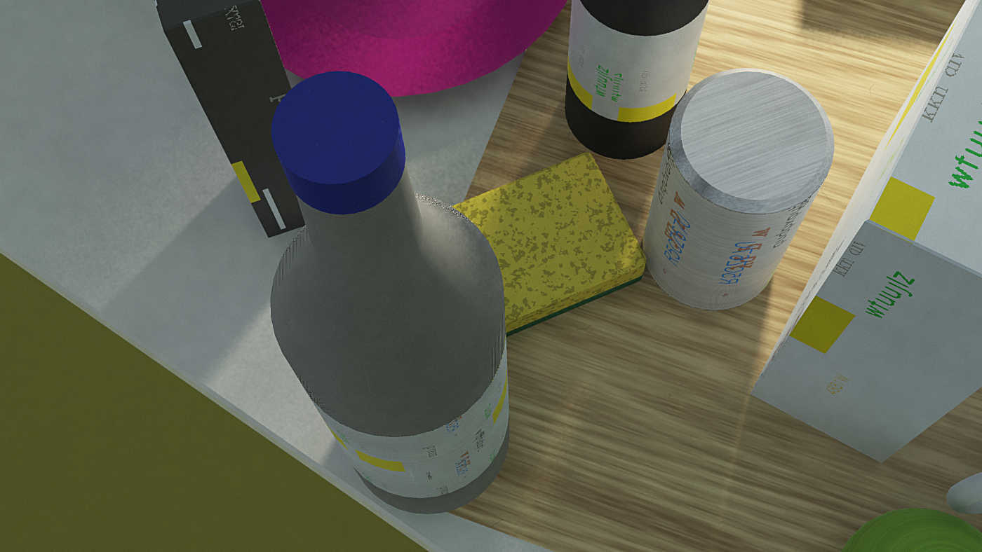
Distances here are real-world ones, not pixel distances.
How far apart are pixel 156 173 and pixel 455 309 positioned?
1.013ft

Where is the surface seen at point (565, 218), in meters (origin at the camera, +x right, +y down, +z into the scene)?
(0.036, -0.027, 0.570)

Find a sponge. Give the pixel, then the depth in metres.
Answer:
(556, 240), 0.566 metres

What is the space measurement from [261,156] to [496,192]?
0.386 feet

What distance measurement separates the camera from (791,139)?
1.554 feet

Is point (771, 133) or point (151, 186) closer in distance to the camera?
point (771, 133)

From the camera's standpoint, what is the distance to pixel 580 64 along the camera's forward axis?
54.9 cm

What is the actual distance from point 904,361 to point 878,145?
19.6 centimetres

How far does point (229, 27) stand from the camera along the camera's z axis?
433 millimetres

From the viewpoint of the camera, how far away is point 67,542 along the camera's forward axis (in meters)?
1.449

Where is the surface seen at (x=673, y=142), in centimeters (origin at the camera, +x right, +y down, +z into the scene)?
(7.3, -5.4, 47.7)

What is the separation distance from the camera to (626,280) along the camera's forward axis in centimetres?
57.3

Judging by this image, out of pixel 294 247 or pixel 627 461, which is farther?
pixel 627 461

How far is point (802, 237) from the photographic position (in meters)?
0.590

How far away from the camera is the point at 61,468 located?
1.483 metres

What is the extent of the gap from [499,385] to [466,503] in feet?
0.424

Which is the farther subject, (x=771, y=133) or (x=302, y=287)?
(x=771, y=133)

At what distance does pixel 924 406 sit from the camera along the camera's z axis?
18.46 inches
